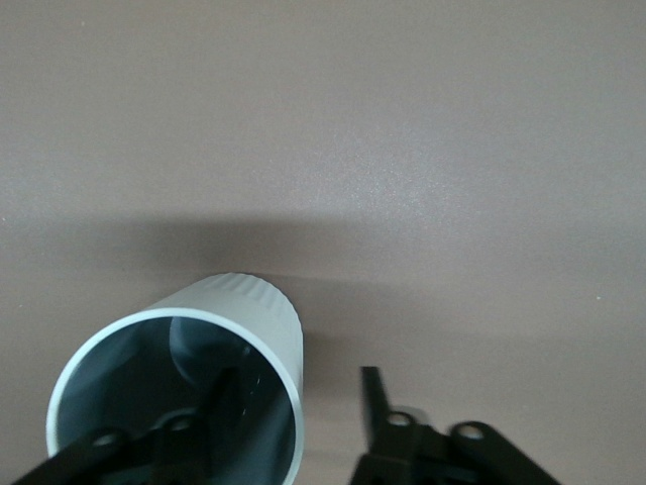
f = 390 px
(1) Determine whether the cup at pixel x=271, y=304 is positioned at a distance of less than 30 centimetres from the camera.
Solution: yes
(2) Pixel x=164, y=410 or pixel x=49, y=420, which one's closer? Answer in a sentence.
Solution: Pixel x=49, y=420 is nearer.
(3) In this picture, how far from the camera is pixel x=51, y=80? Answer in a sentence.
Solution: The camera is 20.4 centimetres from pixel x=51, y=80.
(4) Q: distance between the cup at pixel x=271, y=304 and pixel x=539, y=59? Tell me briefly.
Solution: Best guess: 19.1 centimetres.
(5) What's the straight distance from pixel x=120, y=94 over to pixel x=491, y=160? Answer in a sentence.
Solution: That's roughly 20.1 centimetres.
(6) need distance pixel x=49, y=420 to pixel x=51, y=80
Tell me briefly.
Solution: approx 17.1 centimetres
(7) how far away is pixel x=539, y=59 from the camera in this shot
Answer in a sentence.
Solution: I'd say 20.8 centimetres.
